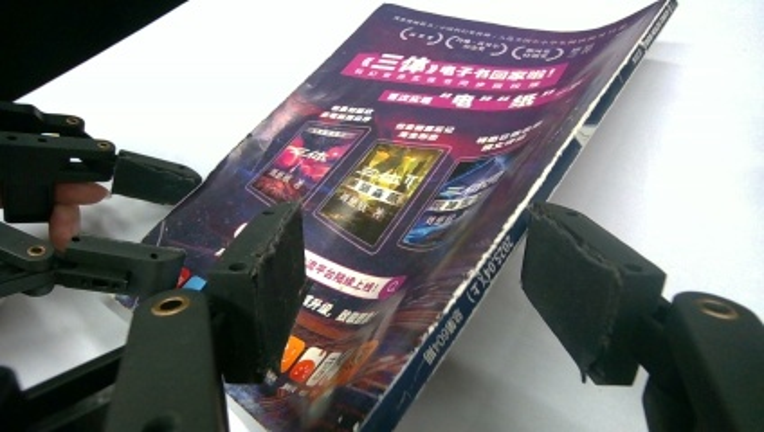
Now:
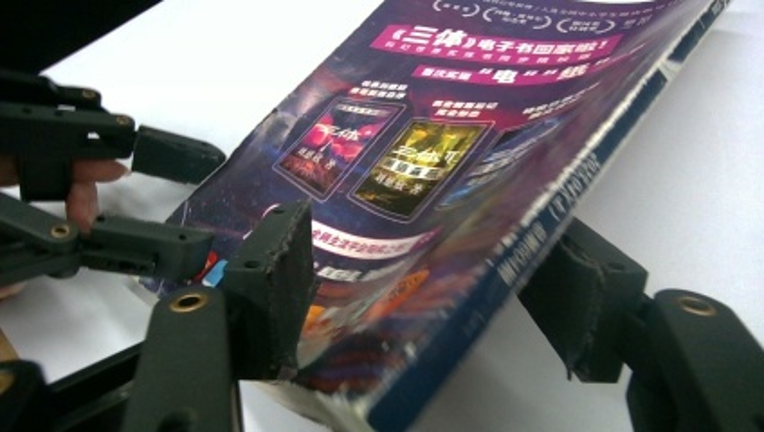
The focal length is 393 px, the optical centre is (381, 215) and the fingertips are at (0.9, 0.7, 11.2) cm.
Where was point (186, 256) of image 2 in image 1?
[158, 274]
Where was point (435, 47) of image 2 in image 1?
[400, 73]
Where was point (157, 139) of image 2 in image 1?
[136, 163]
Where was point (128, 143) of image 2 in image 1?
[109, 166]
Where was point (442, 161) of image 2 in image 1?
[402, 184]
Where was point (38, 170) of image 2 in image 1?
[22, 193]
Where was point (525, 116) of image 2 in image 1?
[478, 145]
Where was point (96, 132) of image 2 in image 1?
[78, 156]
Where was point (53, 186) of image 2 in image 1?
[36, 208]
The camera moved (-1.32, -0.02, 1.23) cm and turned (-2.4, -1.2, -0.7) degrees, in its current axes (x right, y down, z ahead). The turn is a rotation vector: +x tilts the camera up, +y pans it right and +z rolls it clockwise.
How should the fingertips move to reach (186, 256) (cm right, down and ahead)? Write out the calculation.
Match in image 1: (158, 274)
Lens distortion: small
Without the rotation = (158, 274) rotated by (2.4, 1.2, 0.7) degrees = (169, 254)
Disparity in x = 169 − 186 = -17 px
Pixels from centre = 169 − 381 = -212 px
Depth = (focal length × move right − pixels from centre × move ahead) / disparity = (393 × (-1.32) − (-212) × 1.23) / (-17) = (-518.76 − (-260.76)) / (-17) = -258 / (-17) = 15.2 cm
Right of the camera = (x − centre x) × depth / focal length = (186 − 381) × 15.2 / 393 = -7.5 cm
Down from the camera = (y − centre y) × depth / focal length = (256 − 215) × 15.2 / 393 = 1.6 cm
From the fingertips = (right, down, depth) − fingertips = (-7.5, 1.6, 15.2) − (0.9, 0.7, 11.2) = (-8.4, 0.9, 4.0) cm
Would closing now pinch that exact spot? no
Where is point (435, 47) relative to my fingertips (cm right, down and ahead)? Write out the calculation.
Match in image 1: (400, 73)
Lens distortion: small
Without the rotation = (400, 73) rotated by (2.4, 1.2, 0.7) degrees = (411, 54)
Disparity in x = 411 − 435 = -24 px
Pixels from centre = 411 − 381 = 30 px
Depth = (focal length × move right − pixels from centre × move ahead) / disparity = (393 × (-1.32) − 30 × 1.23) / (-24) = (-518.76 − 36.9) / (-24) = -555.66 / (-24) = 23.2 cm
Right of the camera = (x − centre x) × depth / focal length = (435 − 381) × 23.2 / 393 = 3.2 cm
Down from the camera = (y − centre y) × depth / focal length = (47 − 215) × 23.2 / 393 = -9.9 cm
From the fingertips = (right, down, depth) − fingertips = (3.2, -9.9, 23.2) − (0.9, 0.7, 11.2) = (2.3, -10.6, 12.0) cm
Would closing now pinch that exact spot? no
